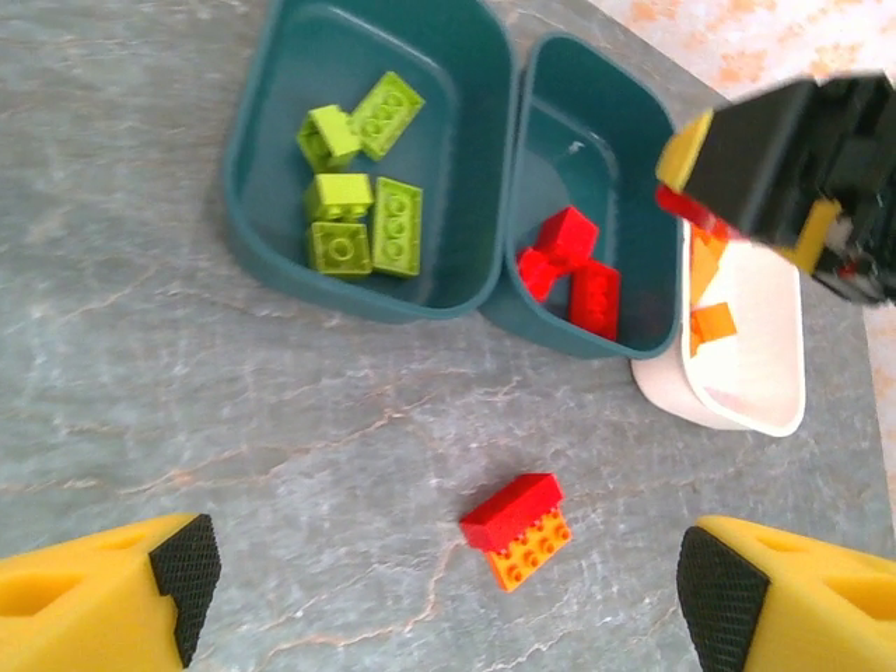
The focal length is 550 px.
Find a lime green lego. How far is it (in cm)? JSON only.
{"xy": [394, 104], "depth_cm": 39.1}
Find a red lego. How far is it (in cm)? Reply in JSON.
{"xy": [595, 280], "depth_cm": 43.8}
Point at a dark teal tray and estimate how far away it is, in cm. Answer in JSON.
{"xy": [592, 136], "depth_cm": 50.2}
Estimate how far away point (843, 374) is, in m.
0.659
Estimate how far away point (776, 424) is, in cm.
46.3
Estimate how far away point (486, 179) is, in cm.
36.8
